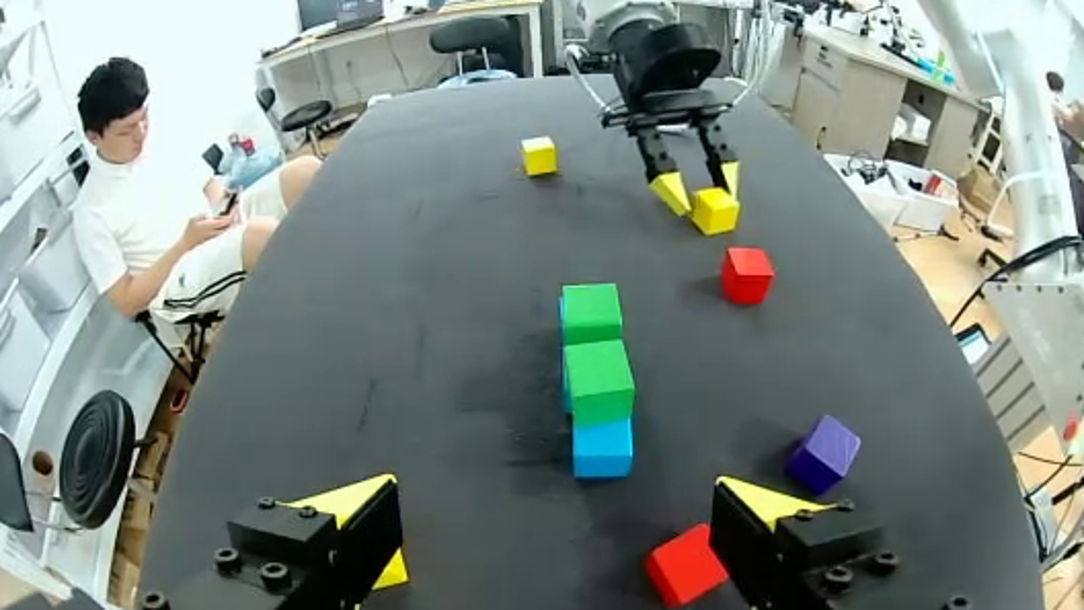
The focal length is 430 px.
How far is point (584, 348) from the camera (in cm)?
21.7
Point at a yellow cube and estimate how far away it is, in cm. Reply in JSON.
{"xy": [713, 214], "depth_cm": 34.8}
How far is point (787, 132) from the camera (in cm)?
51.7
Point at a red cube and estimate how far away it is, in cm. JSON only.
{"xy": [746, 274], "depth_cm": 28.8}
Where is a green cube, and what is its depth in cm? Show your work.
Position in the image: (600, 383)
Edge pixels: (595, 344), (604, 421)
Span in pixels = √((604 − 595)² + (421 − 344)²) = 78 px
Actual span ≈ 3.9 cm
Distance = focal length × actual span ÷ span in pixels = 430 × 3.9 ÷ 78 = 21.5 cm
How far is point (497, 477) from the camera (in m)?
0.233
